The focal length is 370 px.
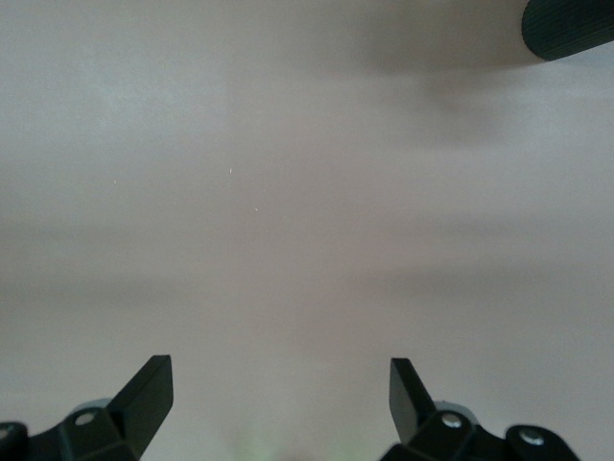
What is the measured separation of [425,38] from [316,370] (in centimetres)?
52.7

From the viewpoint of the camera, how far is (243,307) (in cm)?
59.2

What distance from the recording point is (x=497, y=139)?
527mm

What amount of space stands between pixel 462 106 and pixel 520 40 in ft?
0.359

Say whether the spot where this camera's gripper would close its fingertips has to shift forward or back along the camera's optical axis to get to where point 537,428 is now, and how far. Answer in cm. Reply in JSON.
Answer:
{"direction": "back", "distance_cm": 6.5}

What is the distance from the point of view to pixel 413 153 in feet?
1.748

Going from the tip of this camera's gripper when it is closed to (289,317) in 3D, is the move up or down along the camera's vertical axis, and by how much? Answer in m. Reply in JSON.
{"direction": "down", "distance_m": 0.077}

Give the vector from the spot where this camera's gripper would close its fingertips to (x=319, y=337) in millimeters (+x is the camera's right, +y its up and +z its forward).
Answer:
(28, -112, 441)

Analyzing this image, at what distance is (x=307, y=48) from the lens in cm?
50.0

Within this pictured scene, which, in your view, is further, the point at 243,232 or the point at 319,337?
the point at 319,337

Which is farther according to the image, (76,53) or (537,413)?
(537,413)

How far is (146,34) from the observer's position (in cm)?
49.7

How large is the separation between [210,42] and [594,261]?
653 millimetres

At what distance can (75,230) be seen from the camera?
1.848 feet

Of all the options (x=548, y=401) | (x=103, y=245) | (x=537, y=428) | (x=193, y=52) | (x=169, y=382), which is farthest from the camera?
(x=548, y=401)

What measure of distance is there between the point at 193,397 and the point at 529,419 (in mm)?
583

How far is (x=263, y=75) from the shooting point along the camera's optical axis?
1.669ft

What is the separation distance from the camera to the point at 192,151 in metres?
0.534

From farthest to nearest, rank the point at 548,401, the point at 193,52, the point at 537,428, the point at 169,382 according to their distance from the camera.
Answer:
the point at 548,401
the point at 193,52
the point at 169,382
the point at 537,428

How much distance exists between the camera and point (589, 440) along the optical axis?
0.649 meters

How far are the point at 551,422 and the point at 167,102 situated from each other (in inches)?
32.05

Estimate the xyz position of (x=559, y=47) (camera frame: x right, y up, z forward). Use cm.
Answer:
(30.3, 22.3, 44.5)

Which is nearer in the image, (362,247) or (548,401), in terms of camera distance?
(362,247)

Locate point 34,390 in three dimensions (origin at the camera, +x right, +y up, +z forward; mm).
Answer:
(-474, -272, 633)

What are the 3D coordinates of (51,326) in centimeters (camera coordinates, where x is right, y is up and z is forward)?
(-42.3, -15.4, 60.3)

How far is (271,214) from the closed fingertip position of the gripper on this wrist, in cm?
40.4

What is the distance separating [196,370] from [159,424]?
527 millimetres
